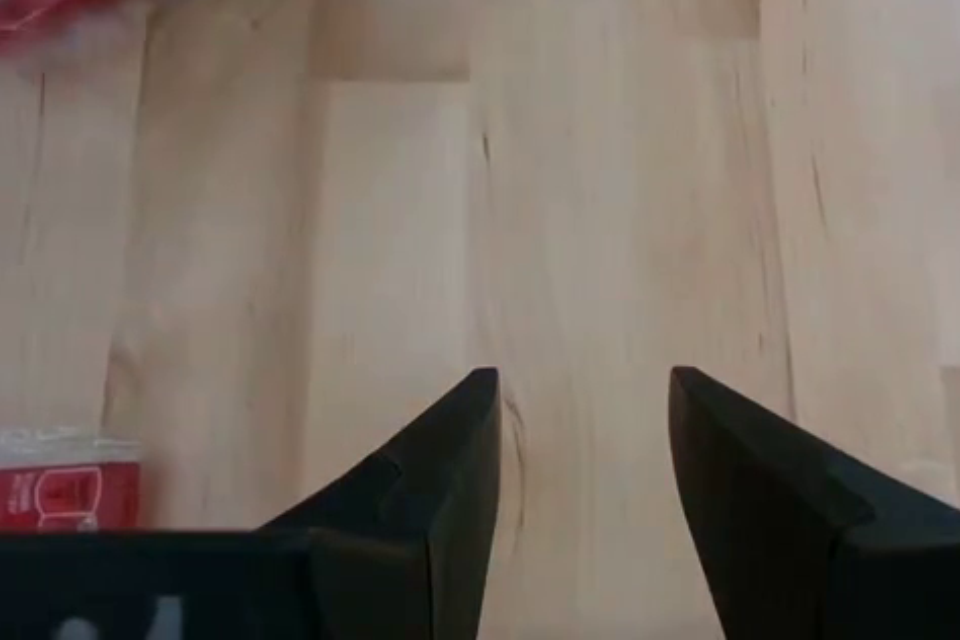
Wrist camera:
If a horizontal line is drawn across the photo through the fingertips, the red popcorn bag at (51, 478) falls below it.
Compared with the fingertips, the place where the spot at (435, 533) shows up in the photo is lower.
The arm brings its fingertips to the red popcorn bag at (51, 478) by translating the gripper 4.9in to the left, 1.6in down and 1.2in forward.
